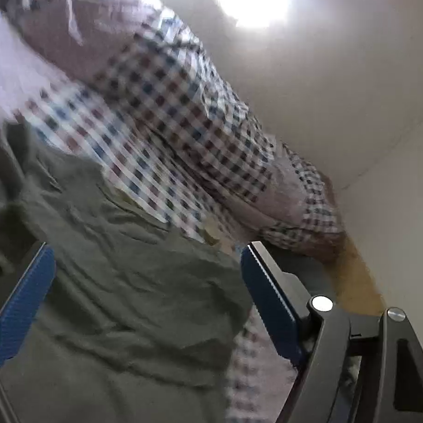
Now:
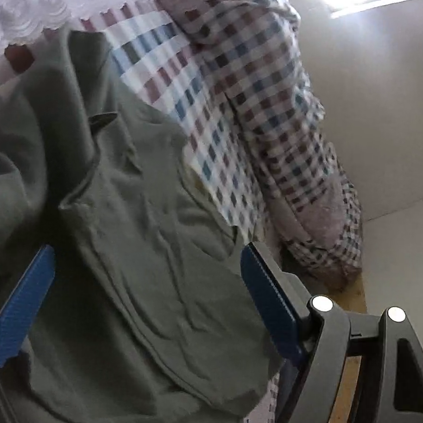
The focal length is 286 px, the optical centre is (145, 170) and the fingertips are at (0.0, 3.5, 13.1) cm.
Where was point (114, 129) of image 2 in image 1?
[39, 172]
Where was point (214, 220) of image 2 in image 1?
[142, 218]
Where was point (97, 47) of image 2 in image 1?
[24, 130]
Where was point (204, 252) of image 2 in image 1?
[134, 239]
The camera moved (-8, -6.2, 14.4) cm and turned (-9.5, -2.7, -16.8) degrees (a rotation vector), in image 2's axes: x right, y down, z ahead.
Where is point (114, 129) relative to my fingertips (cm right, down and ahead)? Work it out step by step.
Same point in image 1: (39, 172)
Lens distortion: too large to triangulate
Depth by eye ≈ 18.6 cm
Right of the camera = (x − centre x) × depth ÷ focal length = (114 − 145) × 18.6 ÷ 286 = -2.0 cm
Down from the camera = (y − centre y) × depth ÷ focal length = (129 − 170) × 18.6 ÷ 286 = -2.7 cm
Offset = (right, down, depth) − fingertips = (-2.0, -2.7, 18.6) − (0.0, 3.5, 13.1) = (-2.0, -6.2, 5.5) cm
If I closed now, would that point be between the fingertips? no
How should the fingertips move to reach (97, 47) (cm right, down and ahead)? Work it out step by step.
Same point in image 1: (24, 130)
Lens distortion: too large to triangulate
Depth by eye ≈ 20.3 cm
Right of the camera ≈ -3.7 cm
Down from the camera ≈ -9.5 cm
Offset = (right, down, depth) − fingertips = (-3.7, -9.5, 20.3) − (0.0, 3.5, 13.1) = (-3.7, -13.0, 7.2) cm
If I closed now, would that point be between the fingertips? no
